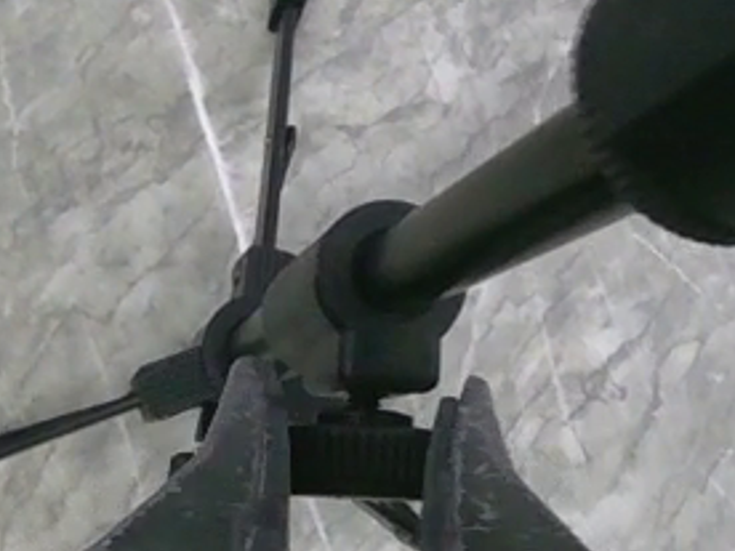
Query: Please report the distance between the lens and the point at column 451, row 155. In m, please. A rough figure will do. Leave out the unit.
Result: 0.32
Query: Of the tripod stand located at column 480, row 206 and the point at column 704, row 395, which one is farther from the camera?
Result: point at column 704, row 395
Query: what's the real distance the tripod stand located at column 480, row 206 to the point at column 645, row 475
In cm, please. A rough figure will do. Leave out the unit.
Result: 23
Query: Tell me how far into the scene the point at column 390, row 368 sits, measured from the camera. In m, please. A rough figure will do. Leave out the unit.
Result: 0.14
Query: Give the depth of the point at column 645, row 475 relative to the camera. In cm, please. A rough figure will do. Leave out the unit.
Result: 32
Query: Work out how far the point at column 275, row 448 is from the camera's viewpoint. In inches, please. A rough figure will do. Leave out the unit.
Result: 5
